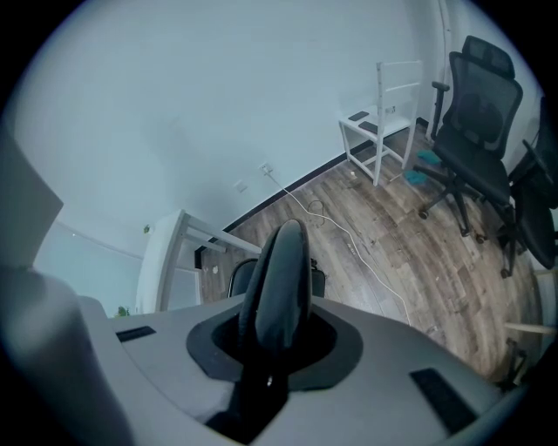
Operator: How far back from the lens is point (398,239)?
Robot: Roughly 706 mm
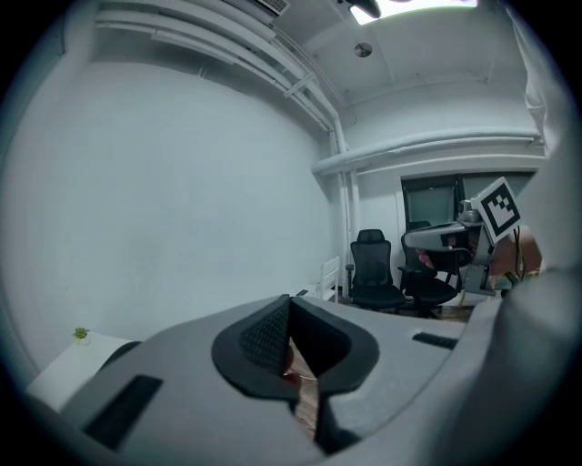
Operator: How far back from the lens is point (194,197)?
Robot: Roughly 816 mm
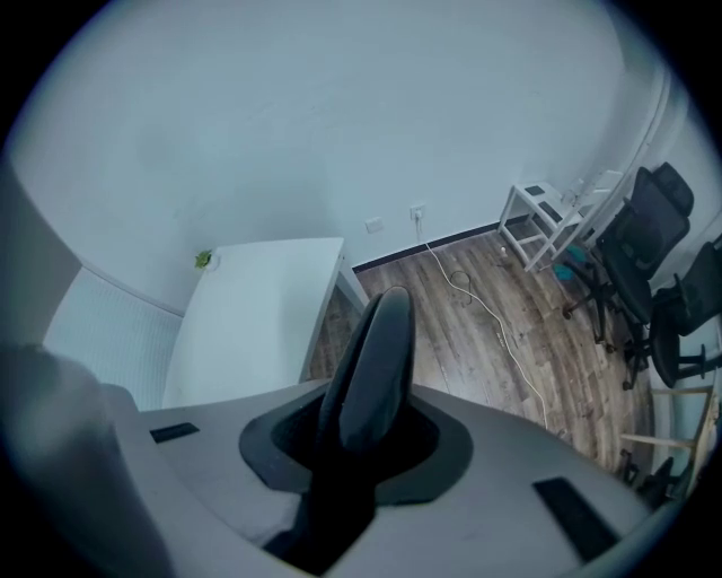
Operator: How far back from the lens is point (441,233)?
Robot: Roughly 1061 mm
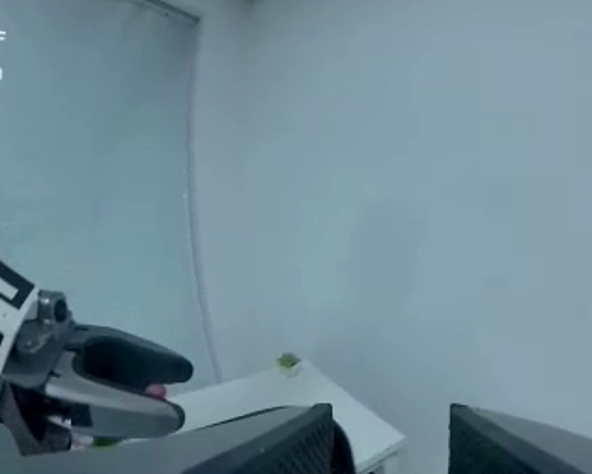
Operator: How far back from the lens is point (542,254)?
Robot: Roughly 614 mm
